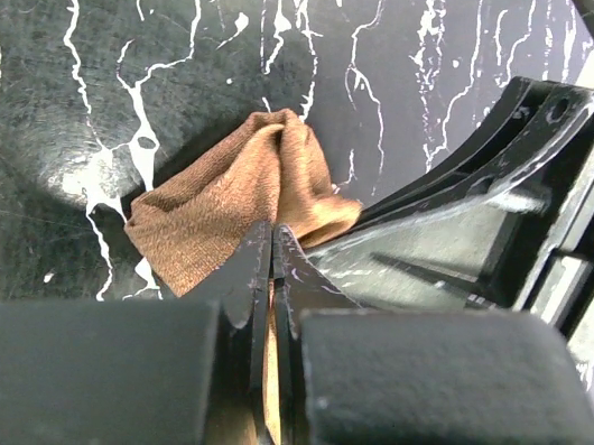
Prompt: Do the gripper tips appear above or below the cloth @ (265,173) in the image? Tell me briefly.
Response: In the image, the gripper tips are below the cloth @ (265,173).

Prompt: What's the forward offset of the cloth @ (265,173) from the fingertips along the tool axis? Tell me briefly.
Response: The cloth @ (265,173) lies ahead of the gripper tips, along the gripper axis, by 2.3 cm.

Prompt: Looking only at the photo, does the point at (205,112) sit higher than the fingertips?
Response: Yes.

